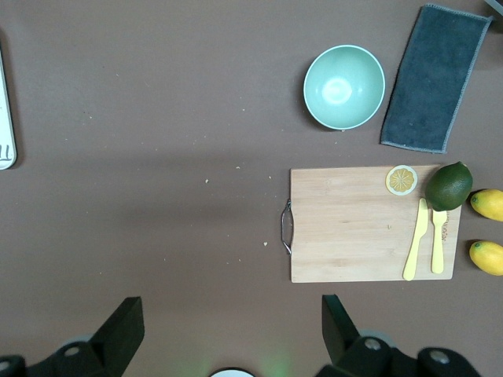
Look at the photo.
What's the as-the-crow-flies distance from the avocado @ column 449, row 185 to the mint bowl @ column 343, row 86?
approx. 0.247m

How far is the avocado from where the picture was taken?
approx. 0.511m

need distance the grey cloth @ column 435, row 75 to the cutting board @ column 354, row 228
approx. 0.311m

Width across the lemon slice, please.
approx. 0.059m

